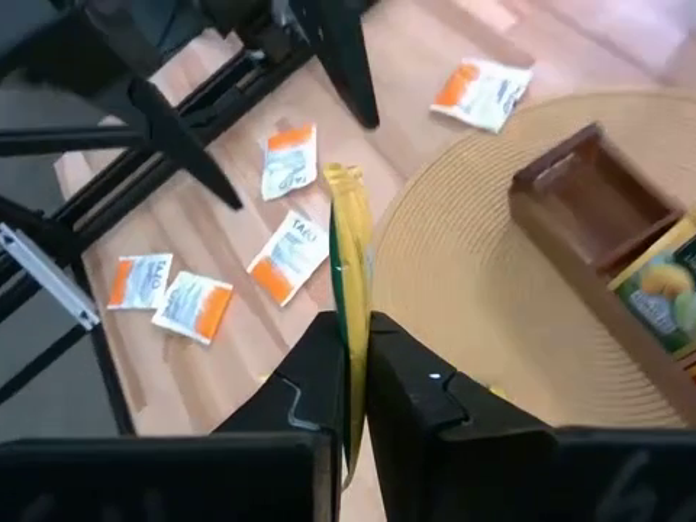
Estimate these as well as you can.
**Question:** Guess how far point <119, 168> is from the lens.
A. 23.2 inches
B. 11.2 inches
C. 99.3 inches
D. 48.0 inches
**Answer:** A

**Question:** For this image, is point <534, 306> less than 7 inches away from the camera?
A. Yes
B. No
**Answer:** B

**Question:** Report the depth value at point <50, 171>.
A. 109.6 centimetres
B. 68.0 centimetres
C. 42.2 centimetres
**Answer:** B

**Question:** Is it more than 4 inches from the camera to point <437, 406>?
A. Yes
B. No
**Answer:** B

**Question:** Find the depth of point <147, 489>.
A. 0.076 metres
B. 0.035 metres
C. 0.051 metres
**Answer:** B

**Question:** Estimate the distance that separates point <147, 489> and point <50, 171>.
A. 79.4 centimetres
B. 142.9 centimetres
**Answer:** A

